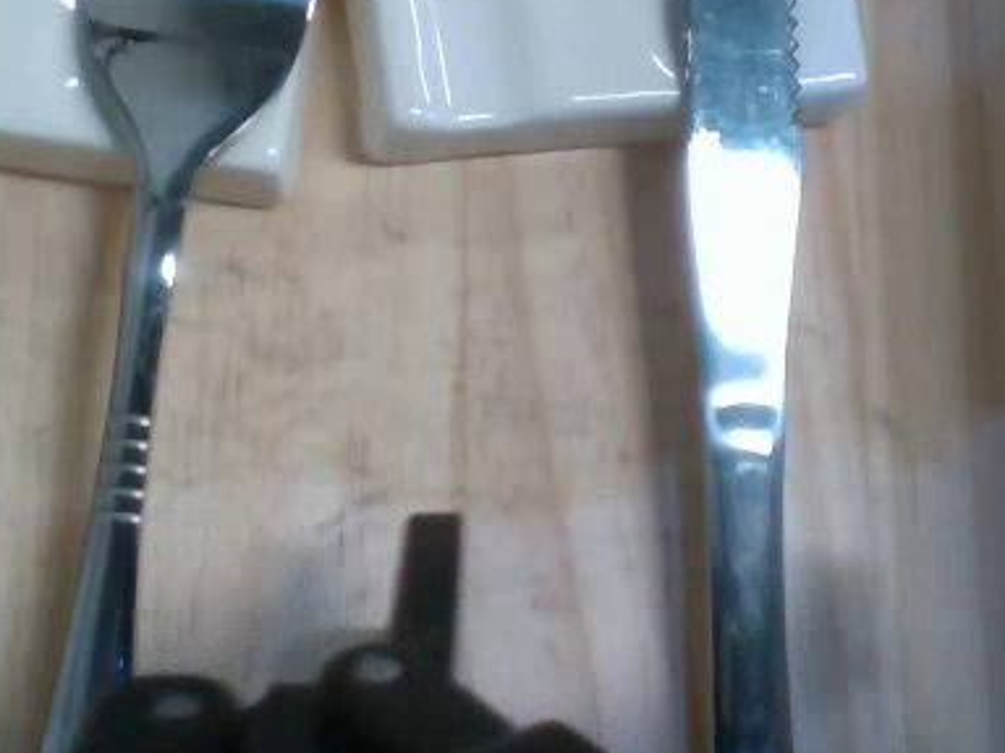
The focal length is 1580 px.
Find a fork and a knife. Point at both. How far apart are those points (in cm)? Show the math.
Fork: pixel (194, 14), depth ≈ 21.7 cm
Knife: pixel (741, 27), depth ≈ 23.6 cm
Difference in the image plane ≈ 7.8 cm
Depth difference = 23.6 − 21.7 = 1.9 cm
Distance = √(difference in the image plane² + depth difference²) = √(7.8² + 1.9²) = 8.0 cm
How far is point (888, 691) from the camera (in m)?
0.242
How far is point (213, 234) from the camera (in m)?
0.237
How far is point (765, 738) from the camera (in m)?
0.232
